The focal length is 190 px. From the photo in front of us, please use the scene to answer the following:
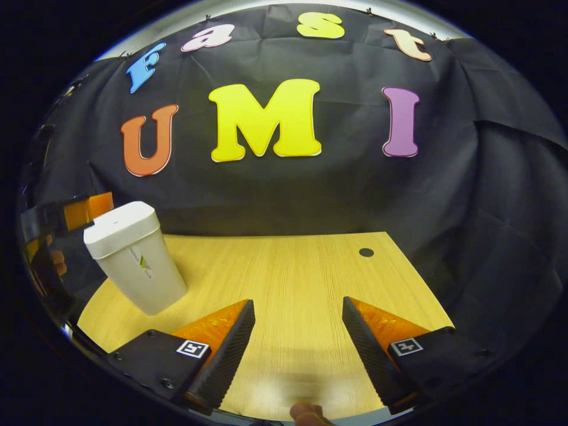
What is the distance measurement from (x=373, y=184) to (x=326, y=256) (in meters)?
0.321

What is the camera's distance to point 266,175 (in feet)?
1.935

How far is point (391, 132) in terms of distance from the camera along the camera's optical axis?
49.6 cm

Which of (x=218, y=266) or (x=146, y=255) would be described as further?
(x=218, y=266)

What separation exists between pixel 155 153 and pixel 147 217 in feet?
1.296

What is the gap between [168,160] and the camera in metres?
0.565

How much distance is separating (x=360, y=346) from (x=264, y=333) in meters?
0.343

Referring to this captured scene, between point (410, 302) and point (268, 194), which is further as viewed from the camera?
point (268, 194)

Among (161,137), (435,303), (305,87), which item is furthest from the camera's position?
(161,137)

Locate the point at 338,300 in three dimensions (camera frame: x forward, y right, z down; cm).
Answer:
(42.0, 13.6, 25.2)

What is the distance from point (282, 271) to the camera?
1.796 ft

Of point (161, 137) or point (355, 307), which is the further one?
point (161, 137)

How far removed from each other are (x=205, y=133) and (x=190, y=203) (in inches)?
11.23

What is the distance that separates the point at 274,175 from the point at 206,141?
265mm

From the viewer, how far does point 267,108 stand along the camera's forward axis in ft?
1.641

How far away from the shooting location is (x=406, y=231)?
0.658 m

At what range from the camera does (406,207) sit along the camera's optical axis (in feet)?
2.008

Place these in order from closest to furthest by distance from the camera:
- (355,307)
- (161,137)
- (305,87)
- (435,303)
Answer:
1. (355,307)
2. (435,303)
3. (305,87)
4. (161,137)

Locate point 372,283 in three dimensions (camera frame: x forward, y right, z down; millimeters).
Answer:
(458, 247, 227)

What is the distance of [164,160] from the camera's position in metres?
0.567

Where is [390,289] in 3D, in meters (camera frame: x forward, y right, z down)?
(0.422, 0.290, 0.240)

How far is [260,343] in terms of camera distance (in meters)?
0.314

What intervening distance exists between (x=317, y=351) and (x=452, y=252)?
75.5 cm
